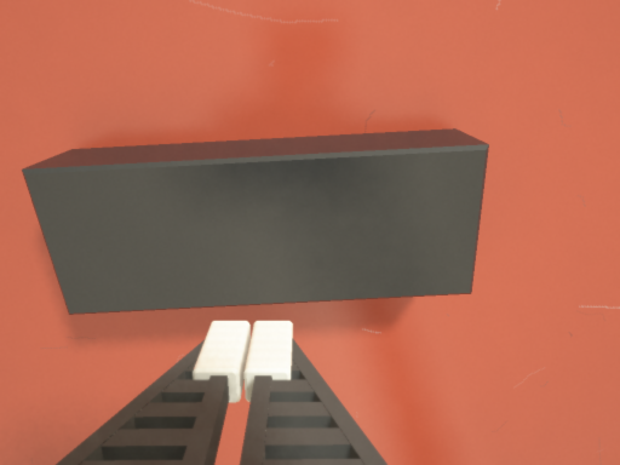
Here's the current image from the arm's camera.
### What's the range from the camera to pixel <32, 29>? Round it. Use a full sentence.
The distance between the camera and pixel <32, 29> comes out to 13 centimetres.

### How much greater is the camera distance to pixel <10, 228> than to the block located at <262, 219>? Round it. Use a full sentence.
The camera's distance to pixel <10, 228> is greater than its distance to the block located at <262, 219> by 3 centimetres.

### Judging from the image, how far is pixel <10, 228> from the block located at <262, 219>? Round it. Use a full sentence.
The Euclidean distance from pixel <10, 228> to the block located at <262, 219> measures 10 centimetres.

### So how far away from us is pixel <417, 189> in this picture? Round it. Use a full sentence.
The picture puts pixel <417, 189> at a depth of 12 centimetres.

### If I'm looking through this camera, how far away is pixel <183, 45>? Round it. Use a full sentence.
Measured from the camera, pixel <183, 45> is 13 centimetres away.

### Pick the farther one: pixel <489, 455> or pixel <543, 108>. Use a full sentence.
Of pixel <489, 455> and pixel <543, 108>, the one farther from the camera is pixel <489, 455>.

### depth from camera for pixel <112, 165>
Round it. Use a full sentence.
Pixel <112, 165> sits 12 centimetres from the camera.

